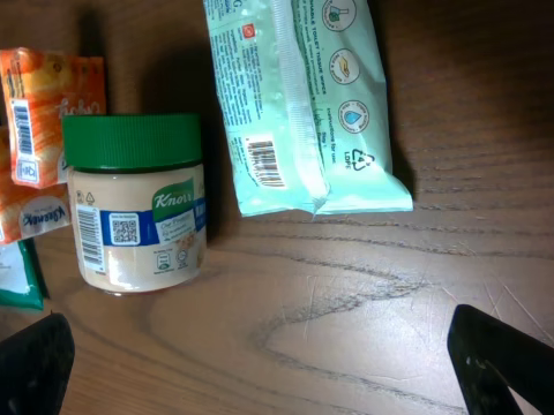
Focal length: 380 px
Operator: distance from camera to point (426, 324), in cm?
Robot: 17.9
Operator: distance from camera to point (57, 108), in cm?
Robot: 19.7
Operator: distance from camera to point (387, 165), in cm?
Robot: 15.3
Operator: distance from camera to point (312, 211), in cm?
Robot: 18.3
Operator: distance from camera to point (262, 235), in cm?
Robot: 20.6
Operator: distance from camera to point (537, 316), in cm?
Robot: 15.9
